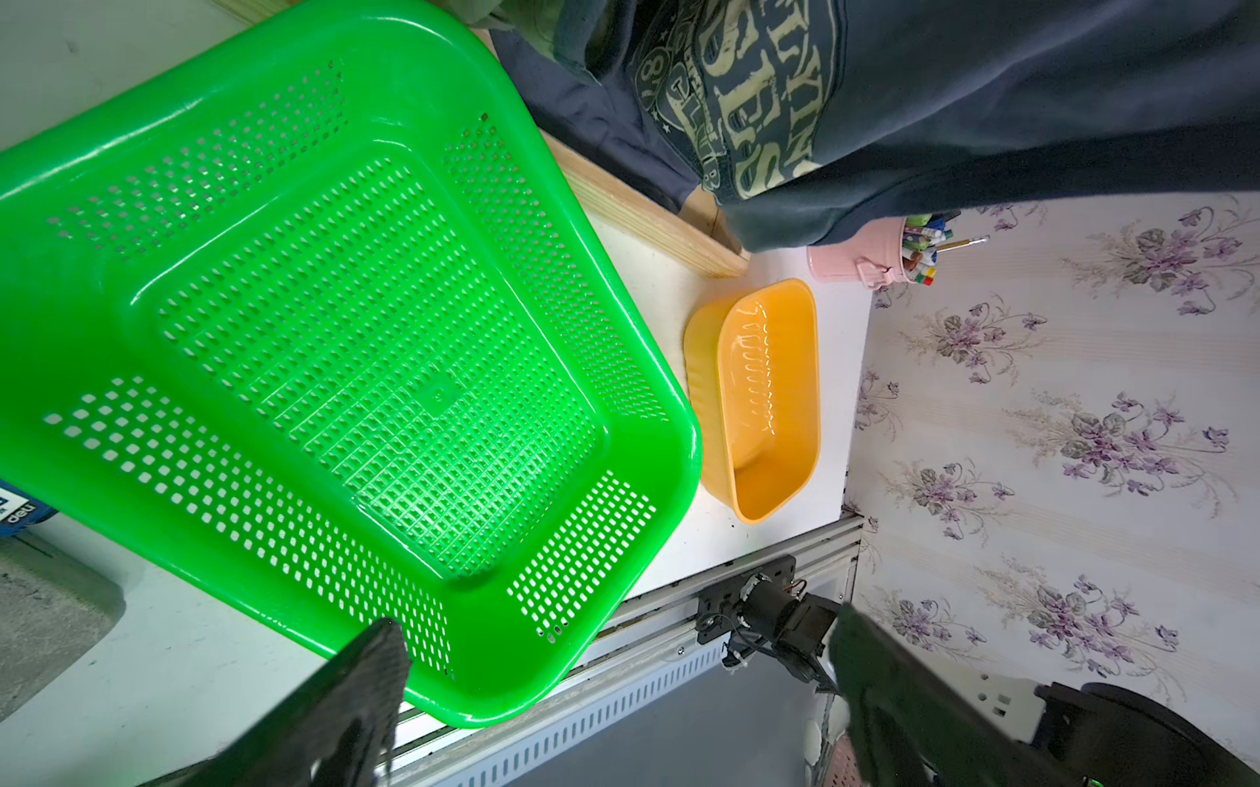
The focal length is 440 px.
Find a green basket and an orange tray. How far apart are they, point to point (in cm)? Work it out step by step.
Green basket: at (356, 403), depth ≈ 30.7 cm
Orange tray: at (750, 340), depth ≈ 53.4 cm
Offset in the image plane ≈ 34.5 cm
Depth offset = 53.4 − 30.7 = 22.7 cm
Straight-line distance = √(offset in the image plane² + depth offset²) = √(34.5² + 22.7²) = 41.3 cm
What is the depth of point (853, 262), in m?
0.539
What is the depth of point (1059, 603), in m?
0.607
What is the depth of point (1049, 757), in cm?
30.8
